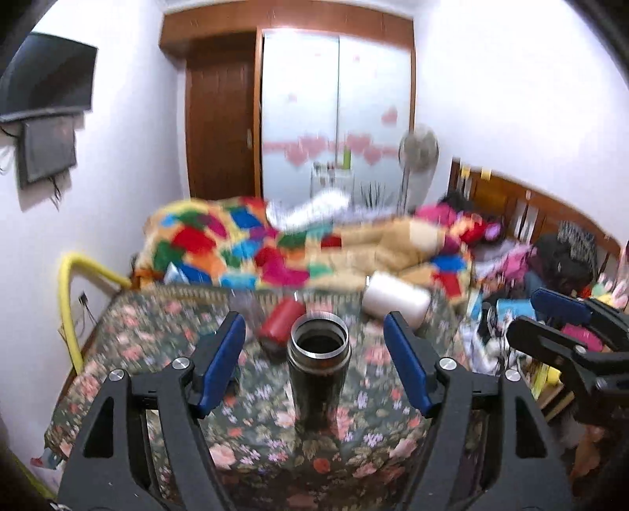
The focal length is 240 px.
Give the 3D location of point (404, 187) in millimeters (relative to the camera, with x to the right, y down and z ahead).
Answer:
(862, -632, 2163)

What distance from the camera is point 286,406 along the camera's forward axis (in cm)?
32.4

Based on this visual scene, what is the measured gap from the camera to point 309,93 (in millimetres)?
1870

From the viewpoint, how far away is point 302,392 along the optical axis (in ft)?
0.733

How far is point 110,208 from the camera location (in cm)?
118.4

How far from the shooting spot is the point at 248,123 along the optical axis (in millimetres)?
2416

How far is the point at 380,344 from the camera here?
1.430 feet

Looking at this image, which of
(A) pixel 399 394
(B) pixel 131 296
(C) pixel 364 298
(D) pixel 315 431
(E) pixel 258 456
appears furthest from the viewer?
(B) pixel 131 296

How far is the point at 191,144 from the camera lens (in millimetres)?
2400

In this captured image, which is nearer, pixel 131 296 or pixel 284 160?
pixel 131 296

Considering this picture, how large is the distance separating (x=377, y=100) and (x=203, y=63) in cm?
205.5

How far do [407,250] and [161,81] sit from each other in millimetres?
2664

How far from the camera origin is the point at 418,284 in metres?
0.741

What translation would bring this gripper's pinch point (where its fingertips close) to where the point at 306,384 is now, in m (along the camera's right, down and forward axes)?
(-0.009, 0.093, 0.080)

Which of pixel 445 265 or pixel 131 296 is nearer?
pixel 131 296

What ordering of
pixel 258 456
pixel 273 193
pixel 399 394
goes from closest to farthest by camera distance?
pixel 258 456
pixel 399 394
pixel 273 193

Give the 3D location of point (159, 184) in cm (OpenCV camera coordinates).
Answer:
(-155.3, -68.0, 197.8)

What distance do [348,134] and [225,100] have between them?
4.874ft

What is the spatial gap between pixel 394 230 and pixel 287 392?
0.697m

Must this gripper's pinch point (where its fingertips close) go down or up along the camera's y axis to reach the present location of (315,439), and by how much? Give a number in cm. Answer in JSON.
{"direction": "down", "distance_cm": 23.7}

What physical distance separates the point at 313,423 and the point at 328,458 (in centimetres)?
6.4

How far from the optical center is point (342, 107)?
1.965 metres

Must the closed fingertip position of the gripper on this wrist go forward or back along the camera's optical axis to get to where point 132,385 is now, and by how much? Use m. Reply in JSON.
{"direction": "back", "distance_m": 0.075}

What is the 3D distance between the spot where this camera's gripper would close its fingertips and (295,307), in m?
0.331

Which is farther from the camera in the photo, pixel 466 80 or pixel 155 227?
pixel 466 80

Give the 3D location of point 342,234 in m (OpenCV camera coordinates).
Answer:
(0.108, -0.072, 0.948)

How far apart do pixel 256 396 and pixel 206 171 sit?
111.76 inches
